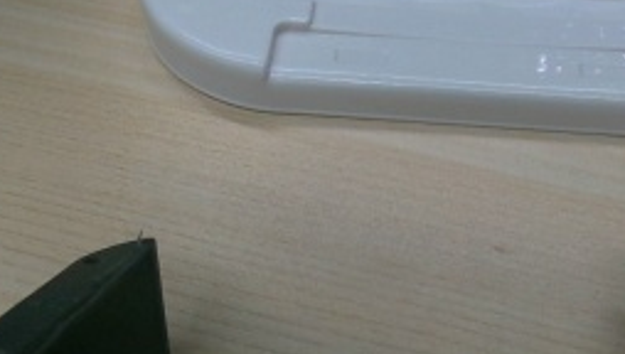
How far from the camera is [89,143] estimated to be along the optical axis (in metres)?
0.127

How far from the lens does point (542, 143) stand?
0.381 ft

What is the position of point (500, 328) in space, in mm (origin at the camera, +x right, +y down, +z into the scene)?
(35, 28, 95)

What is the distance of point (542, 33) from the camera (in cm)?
12.2

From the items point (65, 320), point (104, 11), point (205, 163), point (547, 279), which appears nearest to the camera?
point (65, 320)

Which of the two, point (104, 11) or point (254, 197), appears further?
point (104, 11)

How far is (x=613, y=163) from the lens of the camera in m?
0.112

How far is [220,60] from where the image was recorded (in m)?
0.120

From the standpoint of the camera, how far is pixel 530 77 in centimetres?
11.2

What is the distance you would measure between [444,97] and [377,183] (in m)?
0.023

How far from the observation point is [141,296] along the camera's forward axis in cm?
7.7

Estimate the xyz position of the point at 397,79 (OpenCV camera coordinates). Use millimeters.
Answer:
(18, -21, 115)

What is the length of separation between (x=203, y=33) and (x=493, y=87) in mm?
64

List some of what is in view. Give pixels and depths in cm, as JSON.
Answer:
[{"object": "white lid", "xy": [485, 28], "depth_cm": 12.5}]

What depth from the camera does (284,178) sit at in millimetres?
117

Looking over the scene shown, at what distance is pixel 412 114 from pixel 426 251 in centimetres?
3.2

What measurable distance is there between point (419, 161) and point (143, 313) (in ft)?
0.216

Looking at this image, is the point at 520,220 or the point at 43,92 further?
the point at 43,92
